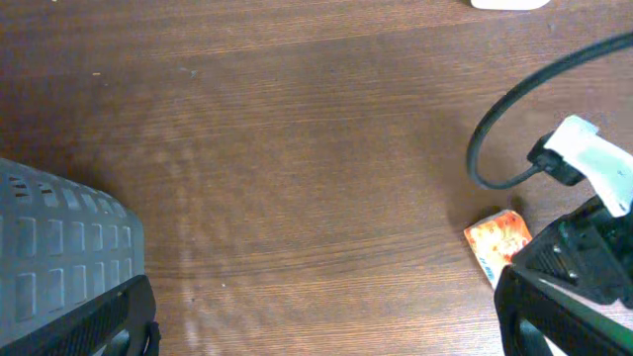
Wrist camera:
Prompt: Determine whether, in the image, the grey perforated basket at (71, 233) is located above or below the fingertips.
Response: Above.

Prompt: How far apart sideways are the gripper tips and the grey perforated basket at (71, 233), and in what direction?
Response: Left: 18.5 centimetres.

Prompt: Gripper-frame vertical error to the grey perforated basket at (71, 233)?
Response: Down: 7.1 centimetres.

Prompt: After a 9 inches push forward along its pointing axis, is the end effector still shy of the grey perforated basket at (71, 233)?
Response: No.

